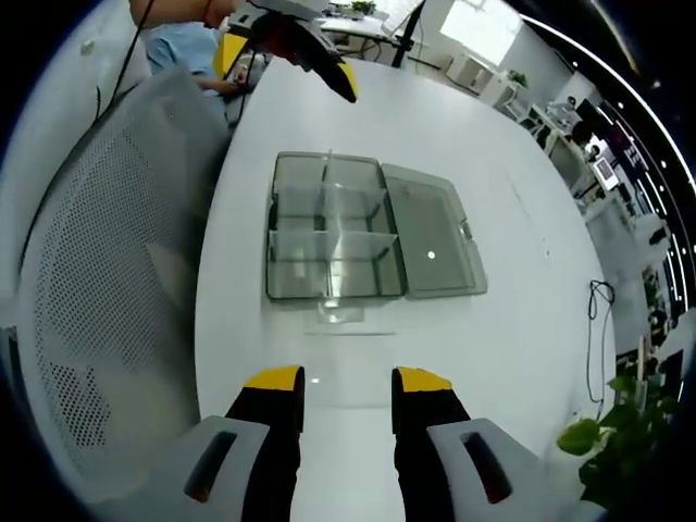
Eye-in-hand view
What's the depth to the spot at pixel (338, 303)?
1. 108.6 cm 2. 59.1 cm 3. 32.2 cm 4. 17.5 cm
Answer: 4
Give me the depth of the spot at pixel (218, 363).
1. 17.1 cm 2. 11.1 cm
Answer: 1
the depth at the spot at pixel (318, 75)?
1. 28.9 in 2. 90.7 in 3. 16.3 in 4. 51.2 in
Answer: 3
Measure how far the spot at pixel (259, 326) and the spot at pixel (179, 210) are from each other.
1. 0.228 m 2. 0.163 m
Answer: 2
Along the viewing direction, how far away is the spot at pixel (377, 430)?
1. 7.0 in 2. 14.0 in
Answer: 1
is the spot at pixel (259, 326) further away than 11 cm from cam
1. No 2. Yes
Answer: 2
